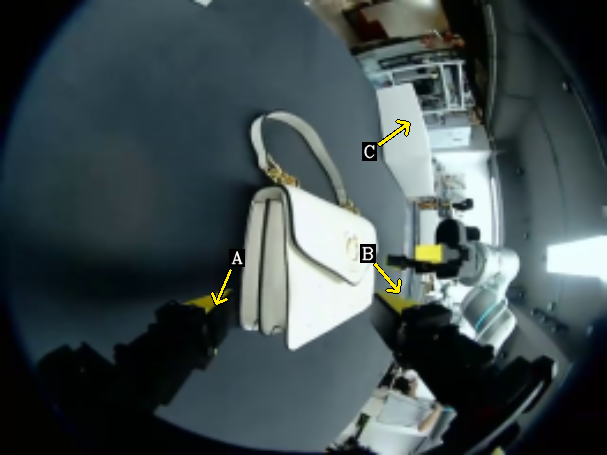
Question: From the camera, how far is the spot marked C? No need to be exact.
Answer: about 518 millimeters

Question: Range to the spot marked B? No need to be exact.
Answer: about 716 millimeters

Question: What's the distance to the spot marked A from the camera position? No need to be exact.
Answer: about 90 millimeters

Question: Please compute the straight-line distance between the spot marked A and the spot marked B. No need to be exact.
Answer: about 792 millimeters

